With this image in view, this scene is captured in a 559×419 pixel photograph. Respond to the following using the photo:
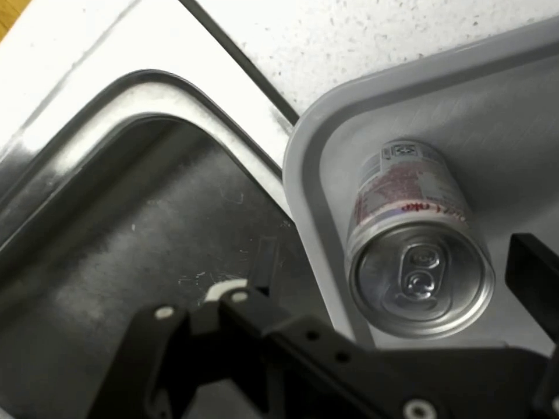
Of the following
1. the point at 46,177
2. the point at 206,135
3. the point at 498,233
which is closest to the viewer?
the point at 498,233

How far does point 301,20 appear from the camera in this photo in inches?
9.09

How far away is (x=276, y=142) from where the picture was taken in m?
0.261

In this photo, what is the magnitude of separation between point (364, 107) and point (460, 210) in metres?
0.096

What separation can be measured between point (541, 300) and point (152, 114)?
0.787 feet

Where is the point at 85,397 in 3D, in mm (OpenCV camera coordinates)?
(-214, 208, 493)

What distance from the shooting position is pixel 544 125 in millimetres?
222

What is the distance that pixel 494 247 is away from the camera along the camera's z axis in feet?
0.838

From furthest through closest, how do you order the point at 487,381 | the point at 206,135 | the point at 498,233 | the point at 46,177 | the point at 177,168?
the point at 177,168 > the point at 46,177 > the point at 206,135 > the point at 498,233 > the point at 487,381

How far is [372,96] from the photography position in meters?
0.221

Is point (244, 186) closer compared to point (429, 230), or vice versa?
point (429, 230)

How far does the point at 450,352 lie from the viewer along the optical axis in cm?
9.1

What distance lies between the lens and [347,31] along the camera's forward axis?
229 mm

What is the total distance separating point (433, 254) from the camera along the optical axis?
15.1cm

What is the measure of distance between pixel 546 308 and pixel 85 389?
0.507 meters

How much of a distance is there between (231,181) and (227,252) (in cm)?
8.5

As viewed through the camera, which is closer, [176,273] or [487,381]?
[487,381]

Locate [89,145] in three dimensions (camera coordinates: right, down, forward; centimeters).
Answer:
(-12.6, -4.3, 29.6)

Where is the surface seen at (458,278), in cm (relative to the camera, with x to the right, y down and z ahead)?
(6.6, 2.6, 15.3)

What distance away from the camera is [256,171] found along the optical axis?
0.909 ft

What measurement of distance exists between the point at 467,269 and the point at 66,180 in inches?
10.86

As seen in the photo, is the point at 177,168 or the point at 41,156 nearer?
the point at 41,156

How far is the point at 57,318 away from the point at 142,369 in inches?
19.42
